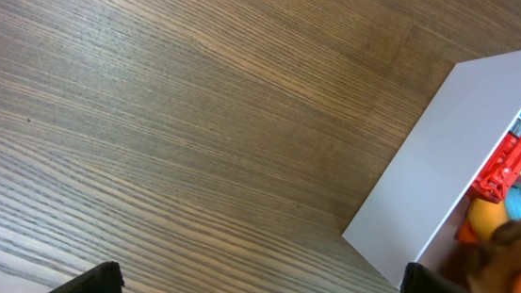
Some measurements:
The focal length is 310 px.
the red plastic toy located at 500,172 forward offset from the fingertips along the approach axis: 12.9 centimetres.
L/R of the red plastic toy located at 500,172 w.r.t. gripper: Right.
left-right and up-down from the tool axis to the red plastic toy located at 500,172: Right: 17.6 centimetres, down: 2.8 centimetres.
